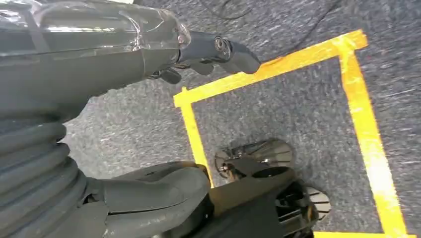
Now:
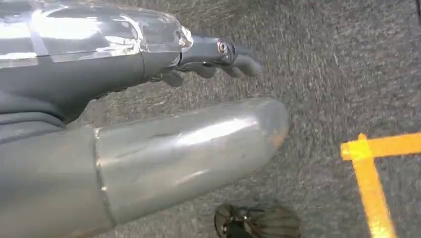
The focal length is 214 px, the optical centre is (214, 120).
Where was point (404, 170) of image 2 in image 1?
[408, 53]
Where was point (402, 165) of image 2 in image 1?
[405, 49]
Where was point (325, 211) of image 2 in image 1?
[335, 115]
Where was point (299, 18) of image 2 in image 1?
out of view
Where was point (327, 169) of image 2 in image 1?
[330, 74]
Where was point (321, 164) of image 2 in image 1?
[323, 71]
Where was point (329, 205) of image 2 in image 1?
[338, 108]
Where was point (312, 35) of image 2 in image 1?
out of view
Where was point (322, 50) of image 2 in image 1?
out of view
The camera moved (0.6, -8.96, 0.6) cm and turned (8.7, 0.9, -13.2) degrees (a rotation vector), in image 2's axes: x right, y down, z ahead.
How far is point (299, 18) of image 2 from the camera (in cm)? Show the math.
Match in image 1: out of view, so can't triangulate
Depth ≈ 62.8 cm
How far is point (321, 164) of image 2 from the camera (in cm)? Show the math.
Match in image 1: (323, 71)
Lens distortion: small
With the camera's turn undone = (323, 71) rotated by (-8.7, -0.9, 13.2) degrees = (322, 129)
Disparity in y = 129 − 164 = -35 px
Pixels from centre = 129 − 120 = 9 px
Depth = (focal length × move down − pixels from centre × move ahead) ÷ disparity = (214 × (-8.96) − 9 × 0.6) ÷ (-35) = (-1917.44 − 5.4) ÷ (-35) = -1922.84 ÷ (-35) = 54.9 cm
